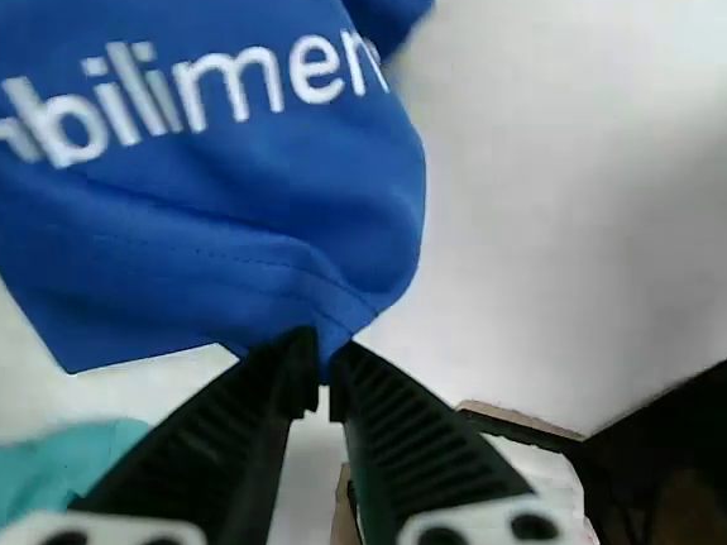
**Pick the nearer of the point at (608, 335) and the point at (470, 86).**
The point at (470, 86)

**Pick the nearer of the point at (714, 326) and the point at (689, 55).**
The point at (689, 55)

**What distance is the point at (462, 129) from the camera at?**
Approx. 200 mm

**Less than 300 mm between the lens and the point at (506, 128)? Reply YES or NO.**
YES

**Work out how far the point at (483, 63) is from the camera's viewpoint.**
Approx. 192 mm

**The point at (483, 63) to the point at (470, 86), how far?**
Approx. 8 mm

